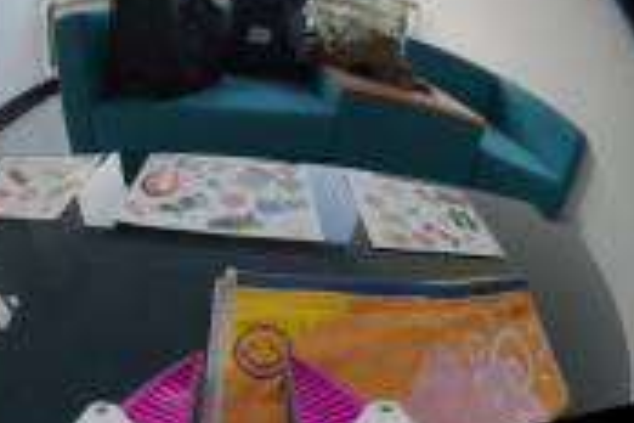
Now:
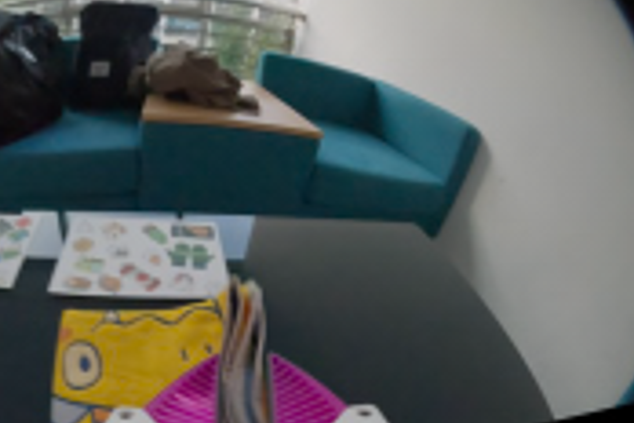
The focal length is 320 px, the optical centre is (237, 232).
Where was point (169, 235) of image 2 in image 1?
[437, 199]
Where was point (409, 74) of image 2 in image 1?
[524, 73]
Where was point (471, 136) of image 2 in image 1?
[581, 140]
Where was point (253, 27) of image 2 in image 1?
[365, 11]
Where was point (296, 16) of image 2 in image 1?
[408, 3]
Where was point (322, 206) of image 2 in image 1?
[479, 190]
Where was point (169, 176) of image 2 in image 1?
[362, 147]
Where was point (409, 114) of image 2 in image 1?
[530, 112]
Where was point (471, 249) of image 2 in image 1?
[577, 245]
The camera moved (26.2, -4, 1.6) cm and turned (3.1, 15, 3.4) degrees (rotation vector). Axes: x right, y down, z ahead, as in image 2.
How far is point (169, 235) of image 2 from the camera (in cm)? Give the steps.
Match in image 1: (437, 199)
Lens distortion: too large to triangulate
Estimated depth ≈ 42.4 cm
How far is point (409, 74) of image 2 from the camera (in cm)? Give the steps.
Match in image 1: (524, 73)
Lens distortion: too large to triangulate
Estimated depth ≈ 120.9 cm
